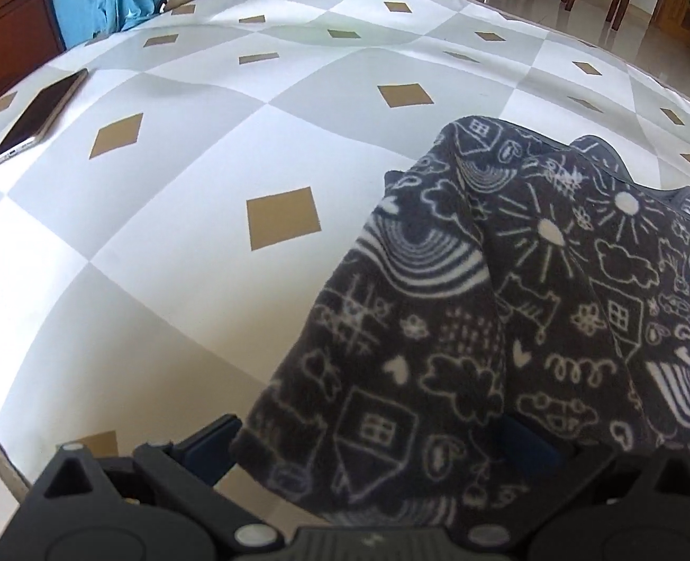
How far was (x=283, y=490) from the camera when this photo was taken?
0.366 feet

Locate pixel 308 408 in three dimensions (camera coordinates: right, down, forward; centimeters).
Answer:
(-1.2, 4.0, 12.1)

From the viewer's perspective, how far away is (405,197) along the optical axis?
18.0cm

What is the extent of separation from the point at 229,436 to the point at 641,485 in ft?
0.40

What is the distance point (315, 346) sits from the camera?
0.13 m

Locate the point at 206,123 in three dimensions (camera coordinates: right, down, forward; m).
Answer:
(-0.108, -0.124, 0.277)

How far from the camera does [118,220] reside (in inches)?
8.74

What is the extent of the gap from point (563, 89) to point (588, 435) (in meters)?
0.47

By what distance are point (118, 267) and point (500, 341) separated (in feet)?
0.67

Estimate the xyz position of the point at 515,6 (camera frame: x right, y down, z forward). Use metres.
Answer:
(0.856, -1.498, 1.587)

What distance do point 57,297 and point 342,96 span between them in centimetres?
26.6

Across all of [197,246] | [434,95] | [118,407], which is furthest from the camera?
[434,95]

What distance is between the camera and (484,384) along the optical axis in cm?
13.3

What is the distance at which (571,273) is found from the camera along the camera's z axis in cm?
16.6

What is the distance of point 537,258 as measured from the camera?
17.3 centimetres

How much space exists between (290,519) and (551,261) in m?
0.17

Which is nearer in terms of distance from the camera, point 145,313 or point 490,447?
point 490,447

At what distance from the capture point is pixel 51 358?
17.2 centimetres

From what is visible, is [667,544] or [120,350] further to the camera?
[120,350]

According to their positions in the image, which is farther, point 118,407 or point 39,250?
point 39,250

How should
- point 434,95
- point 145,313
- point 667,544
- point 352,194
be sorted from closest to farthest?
point 667,544
point 145,313
point 352,194
point 434,95

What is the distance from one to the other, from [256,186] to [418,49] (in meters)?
0.32

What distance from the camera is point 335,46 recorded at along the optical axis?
422mm
